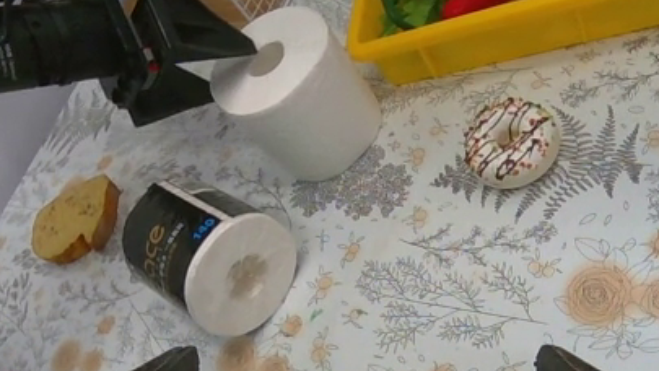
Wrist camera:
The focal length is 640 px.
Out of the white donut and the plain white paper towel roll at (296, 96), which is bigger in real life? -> The plain white paper towel roll.
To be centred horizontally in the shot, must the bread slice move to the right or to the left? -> Right.
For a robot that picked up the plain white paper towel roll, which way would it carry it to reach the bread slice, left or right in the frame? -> Left.
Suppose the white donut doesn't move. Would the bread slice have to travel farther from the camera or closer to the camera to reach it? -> Closer.
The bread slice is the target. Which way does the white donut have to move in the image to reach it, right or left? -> Left.
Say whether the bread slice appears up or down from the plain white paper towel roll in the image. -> Down.
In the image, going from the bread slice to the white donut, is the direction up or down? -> Up.
